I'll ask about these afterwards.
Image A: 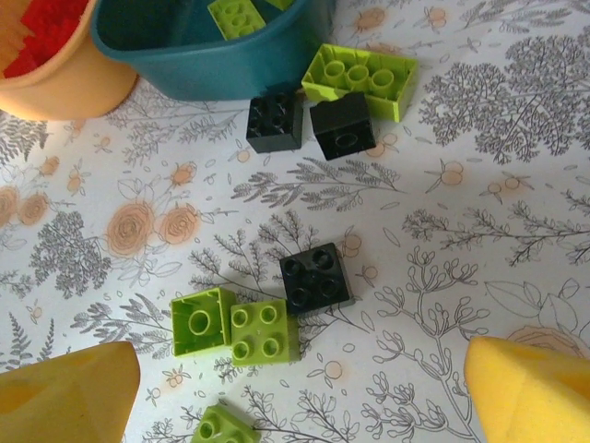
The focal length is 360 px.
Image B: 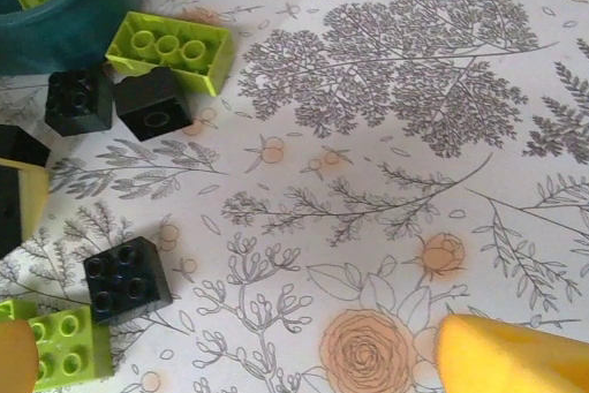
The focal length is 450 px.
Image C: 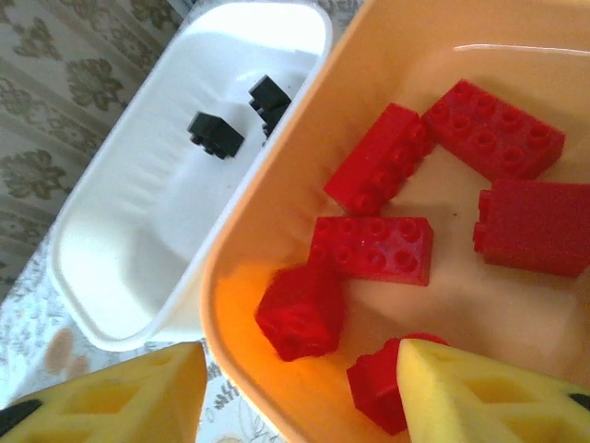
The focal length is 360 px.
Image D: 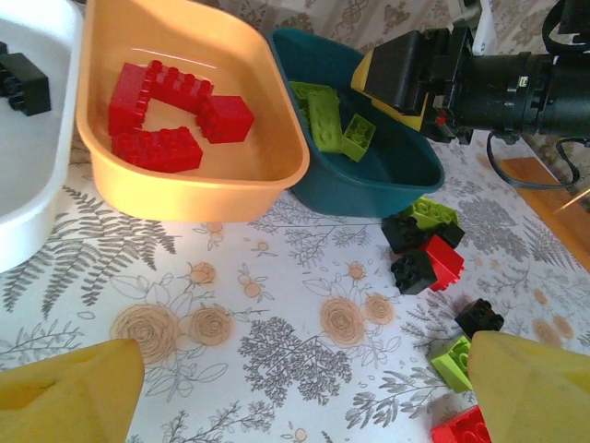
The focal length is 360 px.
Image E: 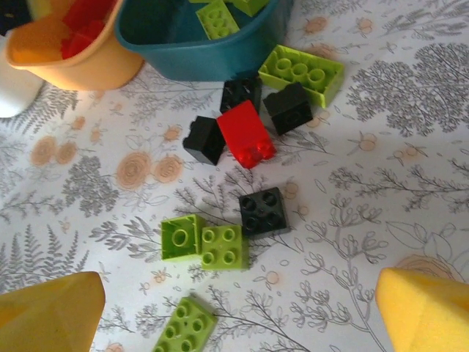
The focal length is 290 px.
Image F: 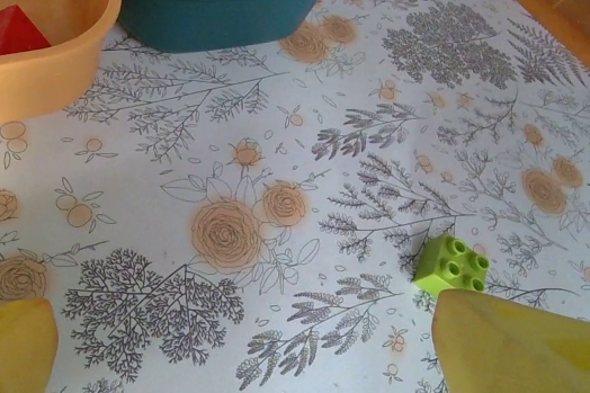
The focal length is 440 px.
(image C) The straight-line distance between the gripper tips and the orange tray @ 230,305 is 9.7 centimetres.
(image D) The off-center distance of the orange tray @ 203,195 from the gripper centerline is 6.6 centimetres to the left.
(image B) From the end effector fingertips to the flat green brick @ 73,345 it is 13.2 centimetres.
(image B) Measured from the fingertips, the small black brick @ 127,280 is 12.2 centimetres away.
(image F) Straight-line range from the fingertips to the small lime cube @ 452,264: 19.8 centimetres.
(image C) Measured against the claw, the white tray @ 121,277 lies left.
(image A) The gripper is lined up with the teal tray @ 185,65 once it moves 6.9 centimetres to the left and 6.6 centimetres up.
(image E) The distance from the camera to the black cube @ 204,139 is 23.3 centimetres.
